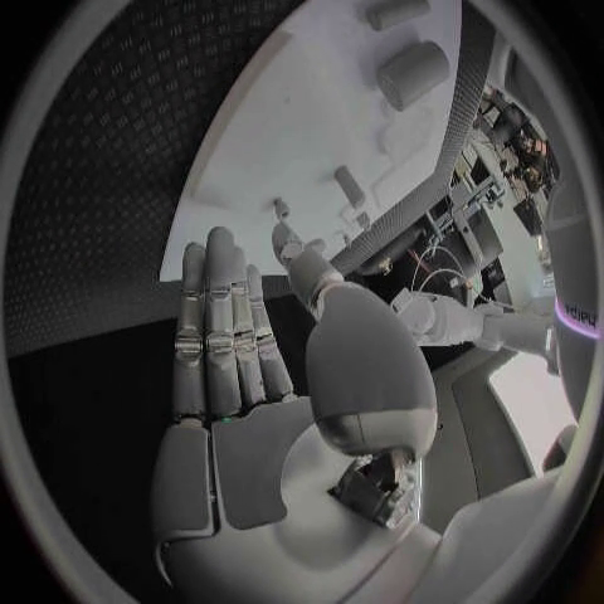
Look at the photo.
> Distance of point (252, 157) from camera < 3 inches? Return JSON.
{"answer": false}
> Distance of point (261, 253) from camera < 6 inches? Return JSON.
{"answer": false}
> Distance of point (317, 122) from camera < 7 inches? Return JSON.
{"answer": true}
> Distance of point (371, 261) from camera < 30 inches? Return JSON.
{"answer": false}
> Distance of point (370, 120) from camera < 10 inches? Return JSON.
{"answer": true}
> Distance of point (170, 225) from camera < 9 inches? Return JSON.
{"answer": true}
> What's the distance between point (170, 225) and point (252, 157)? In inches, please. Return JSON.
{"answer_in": 3.6}
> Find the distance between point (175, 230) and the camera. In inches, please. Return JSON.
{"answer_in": 4.8}
